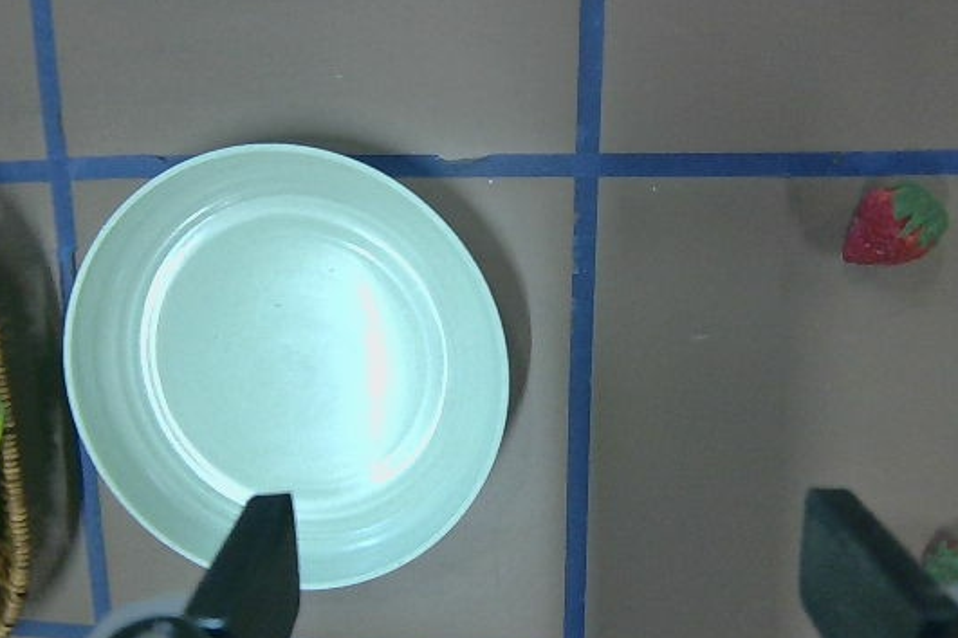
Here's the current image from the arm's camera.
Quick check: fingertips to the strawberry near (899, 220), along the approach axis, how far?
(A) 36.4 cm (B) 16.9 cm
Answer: (B) 16.9 cm
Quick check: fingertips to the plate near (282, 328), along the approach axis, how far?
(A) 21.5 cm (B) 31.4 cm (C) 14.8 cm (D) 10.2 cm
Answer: (A) 21.5 cm
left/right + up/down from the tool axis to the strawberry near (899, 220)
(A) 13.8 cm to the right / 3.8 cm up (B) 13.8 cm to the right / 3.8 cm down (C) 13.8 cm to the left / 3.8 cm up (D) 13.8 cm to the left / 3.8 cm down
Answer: (A) 13.8 cm to the right / 3.8 cm up
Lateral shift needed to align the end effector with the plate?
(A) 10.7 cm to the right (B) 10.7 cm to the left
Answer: (B) 10.7 cm to the left
